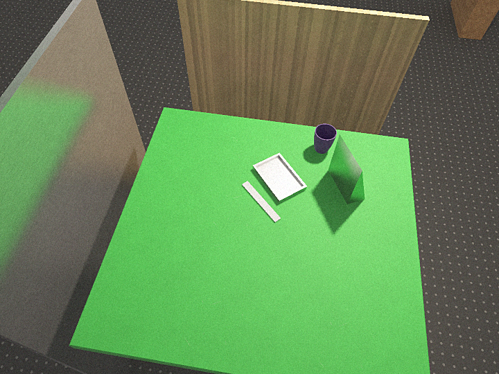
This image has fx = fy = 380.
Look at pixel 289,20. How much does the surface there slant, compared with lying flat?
90 deg
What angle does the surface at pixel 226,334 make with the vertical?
90 deg
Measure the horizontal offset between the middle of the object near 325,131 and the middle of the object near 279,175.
17.1 centimeters
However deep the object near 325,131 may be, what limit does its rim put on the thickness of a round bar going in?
5.7 centimeters
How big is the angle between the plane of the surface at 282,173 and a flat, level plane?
0 deg
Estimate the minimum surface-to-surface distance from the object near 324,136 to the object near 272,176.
9.8 centimeters
